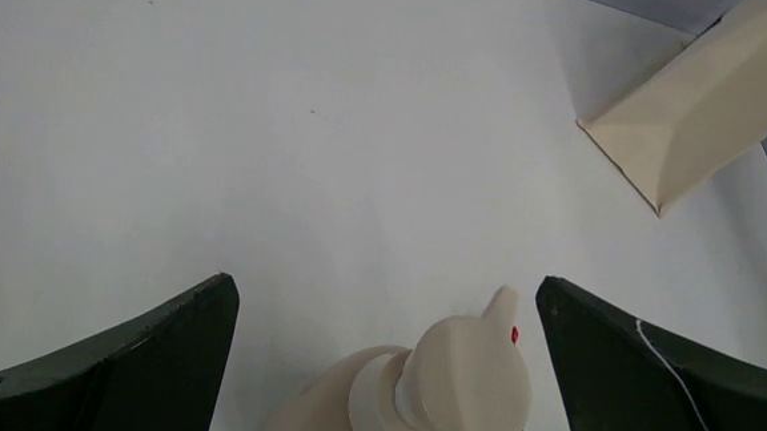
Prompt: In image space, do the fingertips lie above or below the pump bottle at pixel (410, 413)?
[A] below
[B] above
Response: B

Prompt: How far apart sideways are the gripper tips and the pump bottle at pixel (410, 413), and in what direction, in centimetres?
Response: right 0.7 centimeters

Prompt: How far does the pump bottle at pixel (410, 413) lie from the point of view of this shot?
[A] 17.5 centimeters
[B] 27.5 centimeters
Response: A

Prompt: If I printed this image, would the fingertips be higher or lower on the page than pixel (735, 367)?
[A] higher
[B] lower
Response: A

